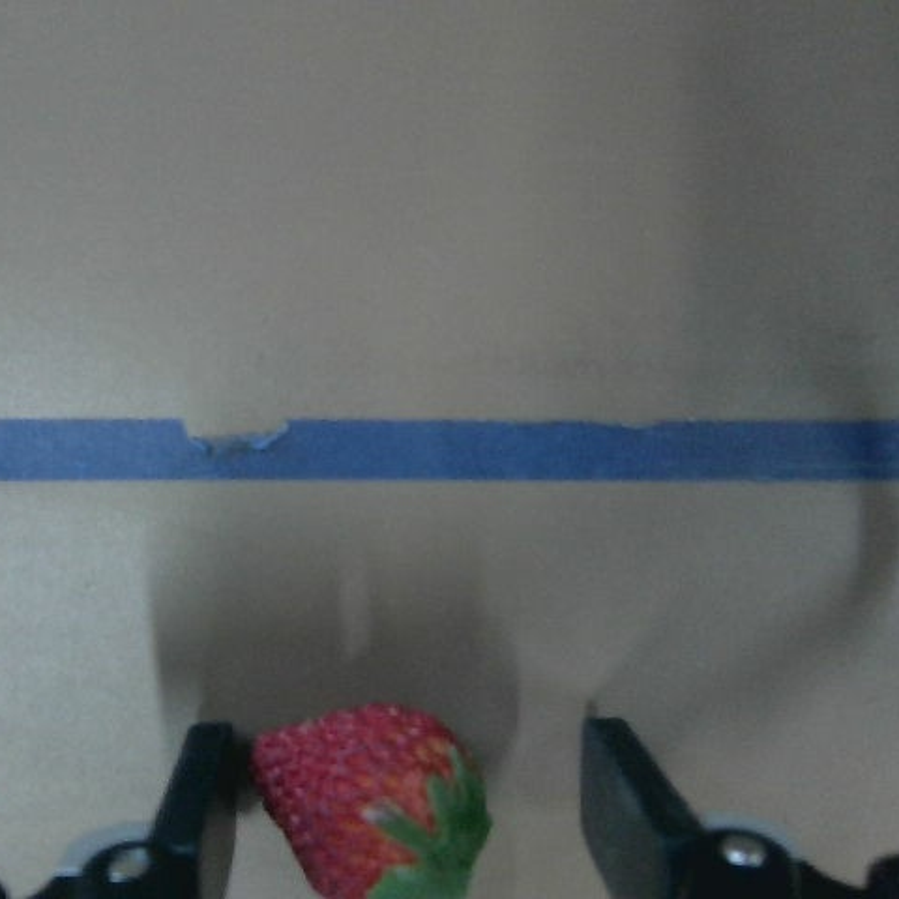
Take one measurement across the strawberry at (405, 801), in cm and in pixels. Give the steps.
Physical size ≈ 3.4 cm
Endpoints: (265, 801), (484, 801)
Apparent size = 484 − 265 = 219 px
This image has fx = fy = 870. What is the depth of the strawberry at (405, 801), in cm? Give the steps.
Distance from the camera = focal length × physical size ÷ apparent size = 870 × 3.4 ÷ 219 = 13.5 cm
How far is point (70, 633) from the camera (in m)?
0.14
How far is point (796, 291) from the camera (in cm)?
13.6
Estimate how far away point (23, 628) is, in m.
0.14
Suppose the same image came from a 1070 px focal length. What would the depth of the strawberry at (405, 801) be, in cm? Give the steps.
Distance from the camera = focal length × physical size ÷ apparent size = 1070 × 3.4 ÷ 219 = 16.6 cm
